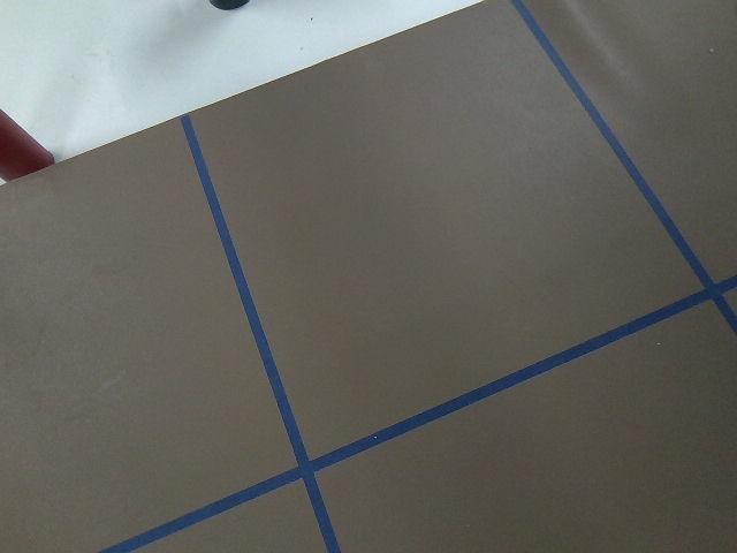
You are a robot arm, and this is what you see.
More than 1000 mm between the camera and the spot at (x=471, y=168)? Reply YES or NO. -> NO
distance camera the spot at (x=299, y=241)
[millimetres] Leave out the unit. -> 536
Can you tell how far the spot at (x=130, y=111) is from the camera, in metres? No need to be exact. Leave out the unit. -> 0.73
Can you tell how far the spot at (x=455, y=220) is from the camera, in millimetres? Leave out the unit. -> 532
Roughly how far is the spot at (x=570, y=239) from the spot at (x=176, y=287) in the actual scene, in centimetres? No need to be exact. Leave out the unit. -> 39
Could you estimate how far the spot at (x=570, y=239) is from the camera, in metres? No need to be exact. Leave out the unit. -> 0.52
